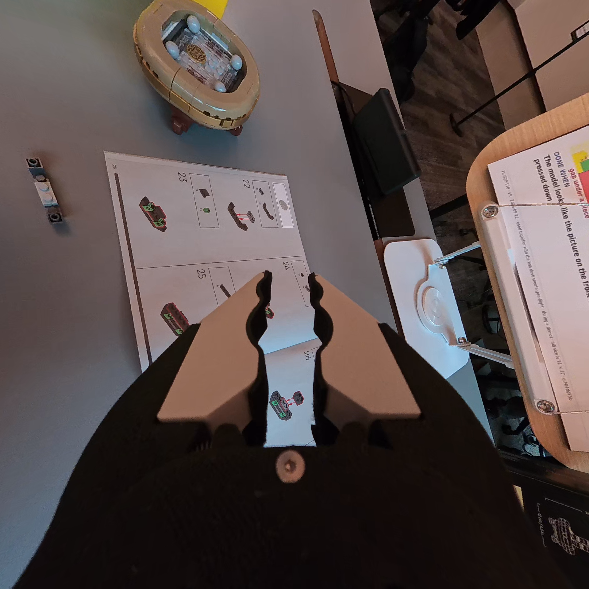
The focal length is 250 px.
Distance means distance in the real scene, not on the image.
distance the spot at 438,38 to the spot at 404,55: 160.0 centimetres.
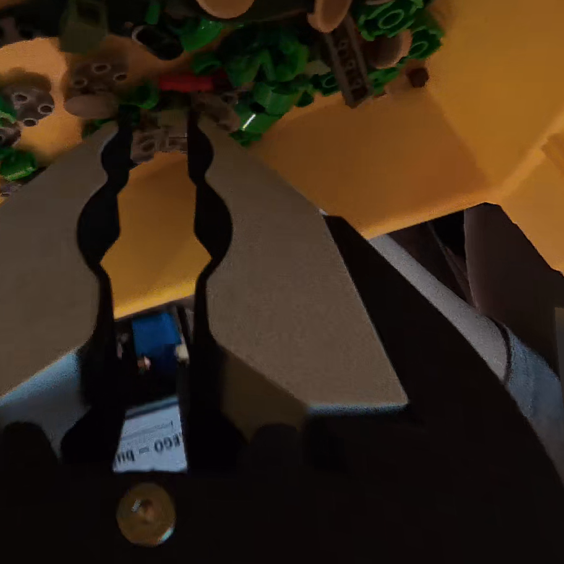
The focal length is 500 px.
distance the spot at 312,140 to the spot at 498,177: 5.8 centimetres.
